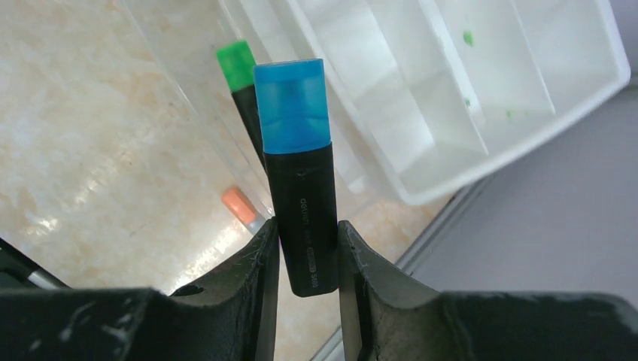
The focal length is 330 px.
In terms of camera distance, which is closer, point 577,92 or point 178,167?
point 577,92

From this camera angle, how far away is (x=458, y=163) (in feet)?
0.690

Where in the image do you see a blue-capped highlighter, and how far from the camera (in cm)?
[295, 150], 12.1 cm

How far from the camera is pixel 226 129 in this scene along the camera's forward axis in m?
0.393

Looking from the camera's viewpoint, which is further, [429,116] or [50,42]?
[50,42]

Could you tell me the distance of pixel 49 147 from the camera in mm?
341

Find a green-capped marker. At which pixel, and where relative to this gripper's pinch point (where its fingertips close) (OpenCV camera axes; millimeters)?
(238, 66), offset (-57, -108, 95)

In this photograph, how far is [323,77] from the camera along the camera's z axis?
0.382 feet

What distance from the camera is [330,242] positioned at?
0.453 ft

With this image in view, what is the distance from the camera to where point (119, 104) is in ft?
1.173

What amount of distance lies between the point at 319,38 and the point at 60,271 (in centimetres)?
37.1

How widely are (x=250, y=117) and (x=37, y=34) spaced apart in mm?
276

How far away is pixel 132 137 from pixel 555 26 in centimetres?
40.3

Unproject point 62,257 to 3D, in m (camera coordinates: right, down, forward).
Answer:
(-0.281, 0.082, 0.352)

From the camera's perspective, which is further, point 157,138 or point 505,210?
point 505,210

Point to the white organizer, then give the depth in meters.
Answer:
[572, 83], 0.217 meters

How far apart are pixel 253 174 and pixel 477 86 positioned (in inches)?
10.49

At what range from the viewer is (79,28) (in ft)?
1.123

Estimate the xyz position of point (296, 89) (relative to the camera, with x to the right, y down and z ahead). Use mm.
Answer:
(-8, -33, 114)

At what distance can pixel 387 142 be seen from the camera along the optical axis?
230 millimetres
